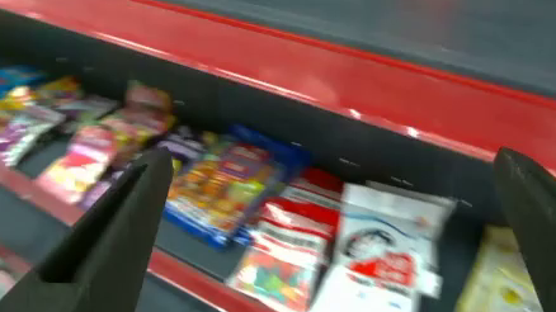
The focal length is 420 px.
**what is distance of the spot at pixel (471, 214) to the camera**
The camera is 68.0 cm from the spot at pixel (471, 214).

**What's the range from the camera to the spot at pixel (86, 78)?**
The spot at pixel (86, 78) sits about 102.6 cm away.

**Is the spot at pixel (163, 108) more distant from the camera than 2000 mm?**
No.

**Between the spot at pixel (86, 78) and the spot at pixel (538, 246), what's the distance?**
Just about 108.0 cm.

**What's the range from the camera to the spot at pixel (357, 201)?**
64.3 cm from the camera.

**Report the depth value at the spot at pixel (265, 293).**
That's 58.4 cm.

